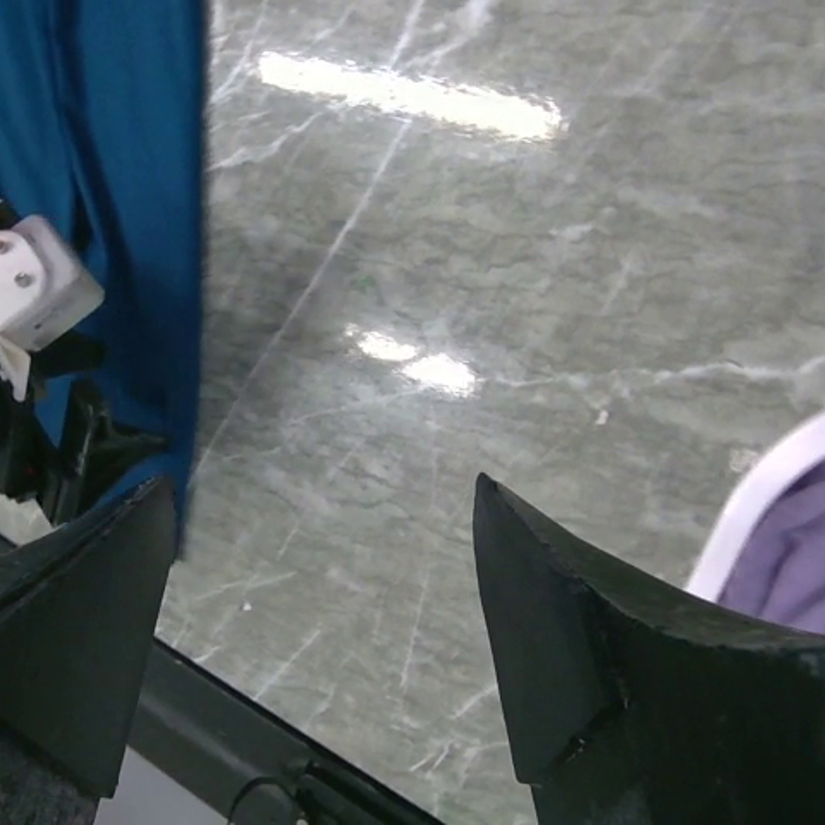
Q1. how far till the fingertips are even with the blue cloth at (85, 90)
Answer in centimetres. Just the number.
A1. 31.6

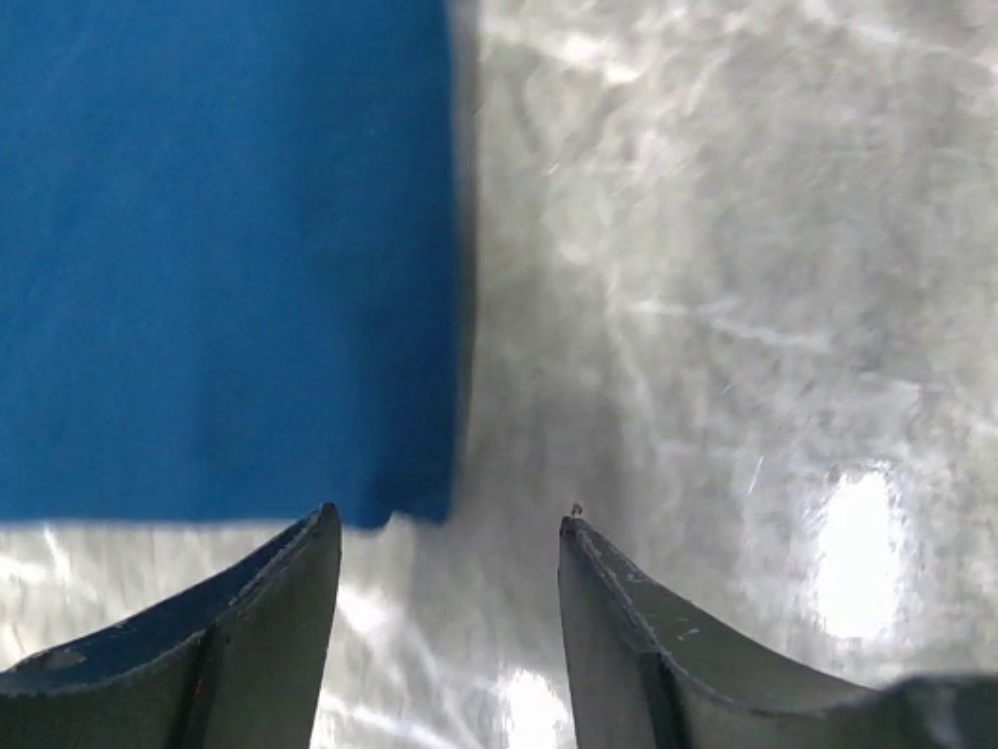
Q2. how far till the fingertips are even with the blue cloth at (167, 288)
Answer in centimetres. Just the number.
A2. 7.6

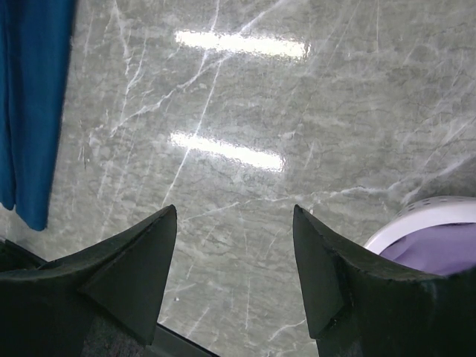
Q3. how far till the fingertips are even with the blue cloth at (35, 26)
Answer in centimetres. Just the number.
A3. 31.5

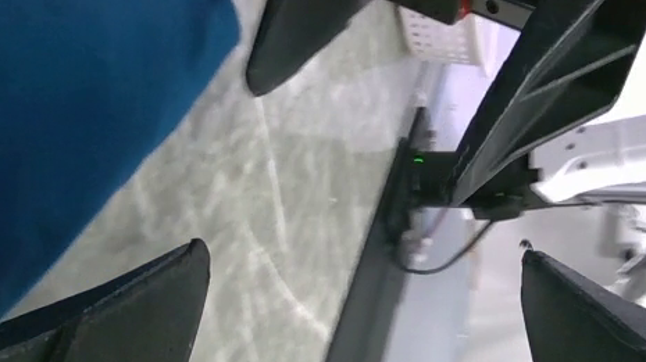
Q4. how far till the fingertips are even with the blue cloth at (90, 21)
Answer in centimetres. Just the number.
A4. 8.2

